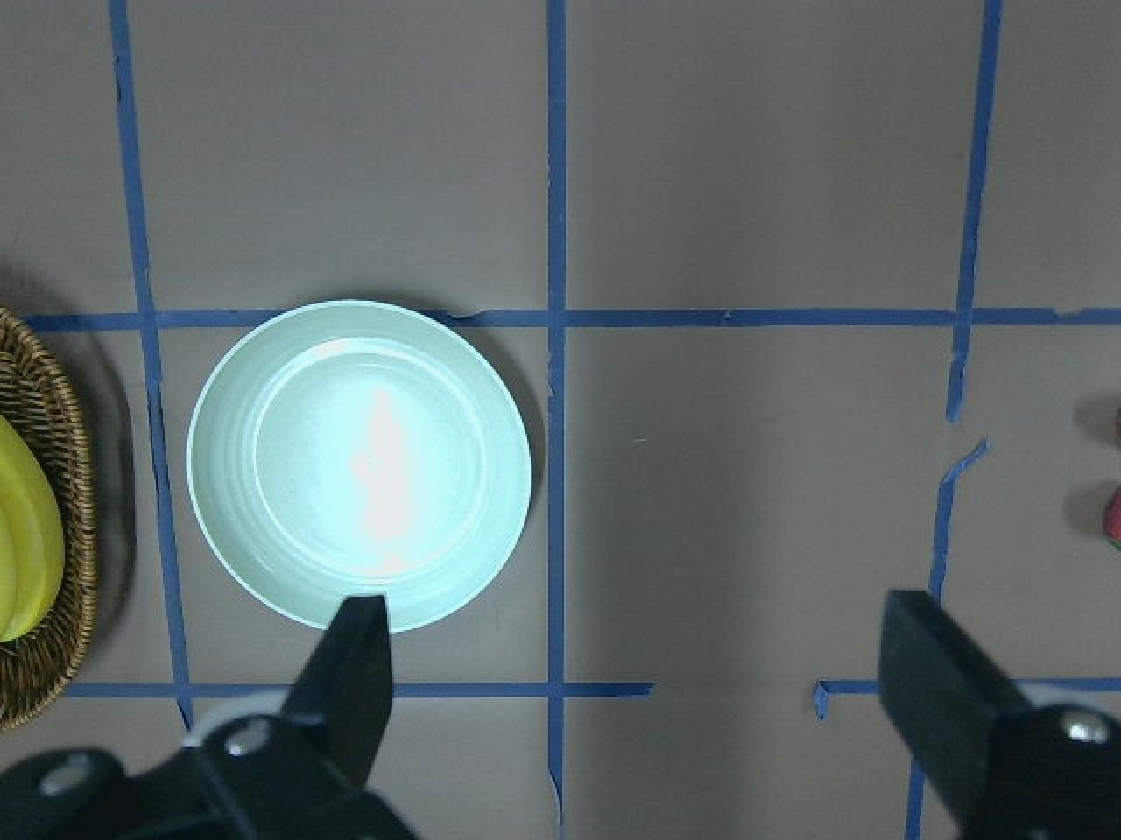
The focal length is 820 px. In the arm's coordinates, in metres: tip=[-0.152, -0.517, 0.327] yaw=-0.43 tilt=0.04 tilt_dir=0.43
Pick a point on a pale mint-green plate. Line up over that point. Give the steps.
Pale mint-green plate: pixel (359, 450)
Where the gripper would land: (594, 383)
Error right in the image ≈ -0.139 m
Error up in the image ≈ -0.036 m
Image right, in the arm's axes = (cos(yaw), sin(yaw)) = (cos(-0.43), sin(-0.43)) = (0.909, -0.417)
Image up, in the arm's axes = (-sin(yaw), cos(yaw)) = (0.417, 0.909)
Move = error right × image right + error up × image up = -0.139 × (0.909, -0.417) + (-0.036) × (0.417, 0.909) = (-0.141, 0.025) m
Target = tip + move = (-0.152, -0.517) + (-0.141, 0.025) = (-0.293, -0.492) m
Length of the move = √((-0.141)² + 0.025²) = 0.143 m
Lined up before moving (within 0.02 m)? 0.143 ≥ 0.02, so no
